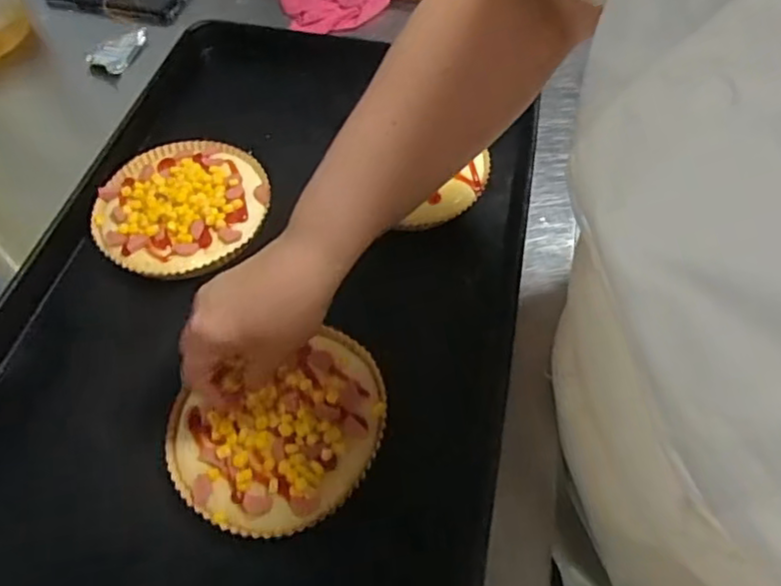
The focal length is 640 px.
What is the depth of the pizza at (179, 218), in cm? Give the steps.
Endpoints: (91, 209), (269, 209)
Real span ≈ 15.8 cm
Apparent span = 269 − 91 = 178 px
Depth = focal length × real span ÷ apparent span = 640 × 15.8 ÷ 178 = 56.8 cm
